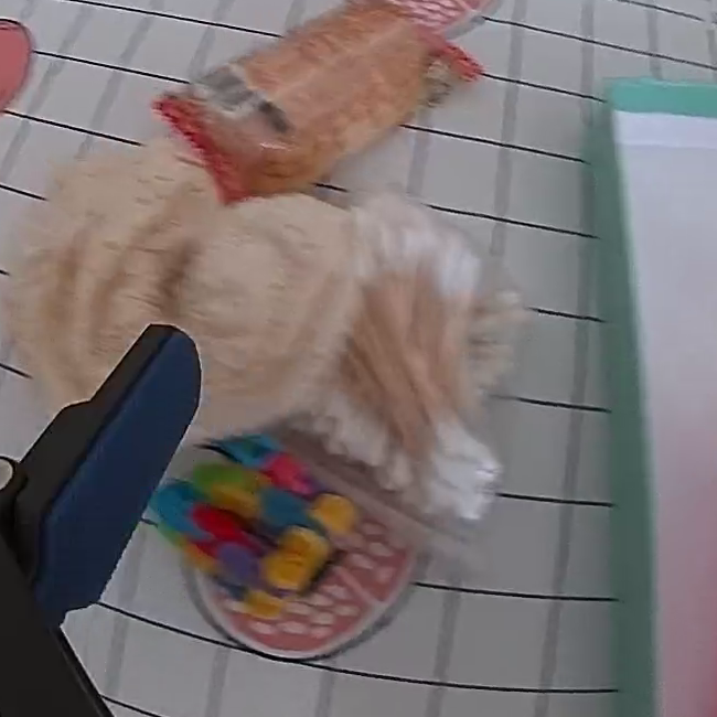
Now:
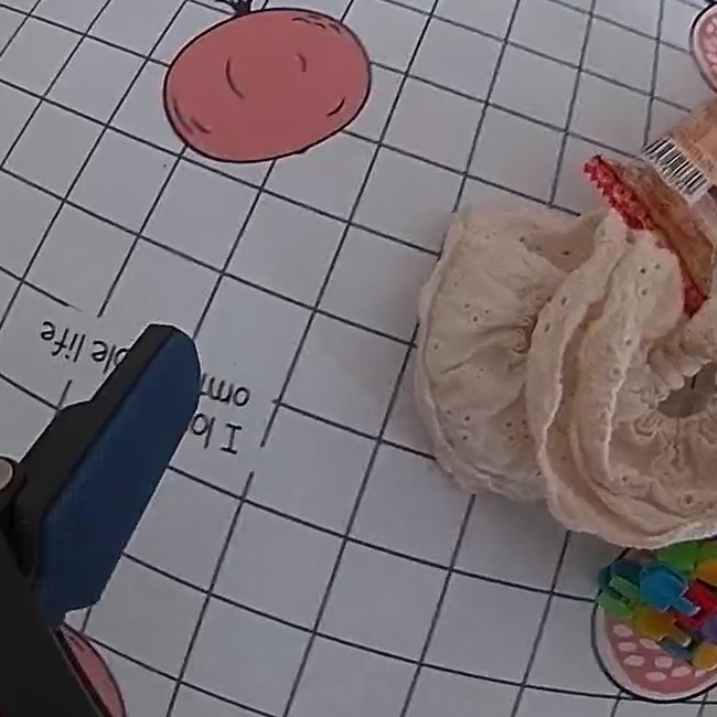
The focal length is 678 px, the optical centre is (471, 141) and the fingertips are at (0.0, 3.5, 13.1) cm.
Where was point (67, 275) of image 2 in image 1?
out of view
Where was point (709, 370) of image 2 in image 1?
[186, 271]
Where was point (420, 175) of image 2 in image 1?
[56, 138]
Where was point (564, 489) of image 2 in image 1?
[67, 389]
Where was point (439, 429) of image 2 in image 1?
[22, 349]
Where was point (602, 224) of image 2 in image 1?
[147, 150]
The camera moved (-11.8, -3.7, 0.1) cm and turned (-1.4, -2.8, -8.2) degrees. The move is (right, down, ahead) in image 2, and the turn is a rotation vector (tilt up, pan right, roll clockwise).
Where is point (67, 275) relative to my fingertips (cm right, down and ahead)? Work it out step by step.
In image 1: out of view, so can't triangulate
Depth by eye ≈ 17.2 cm
Right of the camera ≈ -11.9 cm
Down from the camera ≈ 4.0 cm
Offset = (right, down, depth) − fingertips = (-11.9, 4.0, 17.2) − (0.0, 3.5, 13.1) = (-11.9, 0.5, 4.1) cm
Between the fingers? no
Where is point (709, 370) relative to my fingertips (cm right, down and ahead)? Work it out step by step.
In image 1: (186, 271)
Lens distortion: too large to triangulate
Depth by eye ≈ 14.7 cm
Right of the camera ≈ 5.6 cm
Down from the camera ≈ 5.4 cm
Offset = (right, down, depth) − fingertips = (5.6, 5.4, 14.7) − (0.0, 3.5, 13.1) = (5.6, 1.9, 1.6) cm
Between the fingers? no
